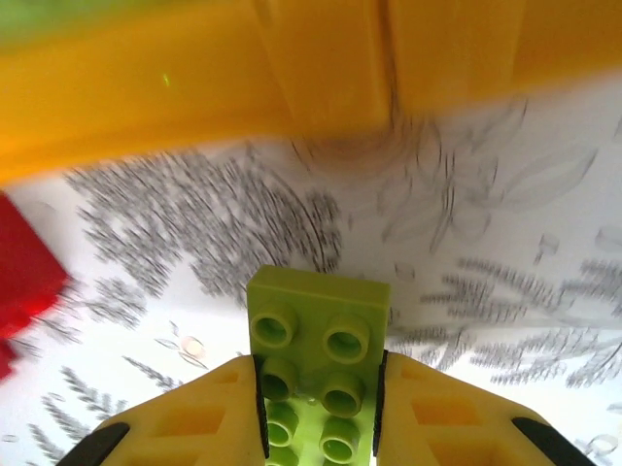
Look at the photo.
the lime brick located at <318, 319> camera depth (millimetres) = 85
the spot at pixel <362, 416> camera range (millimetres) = 90
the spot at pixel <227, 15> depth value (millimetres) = 90
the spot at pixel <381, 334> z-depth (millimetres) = 83
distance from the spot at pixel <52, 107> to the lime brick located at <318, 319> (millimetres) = 97
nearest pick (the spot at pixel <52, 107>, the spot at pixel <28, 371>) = spot at pixel <52, 107>
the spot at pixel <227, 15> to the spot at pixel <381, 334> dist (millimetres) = 83
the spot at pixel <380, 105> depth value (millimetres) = 90
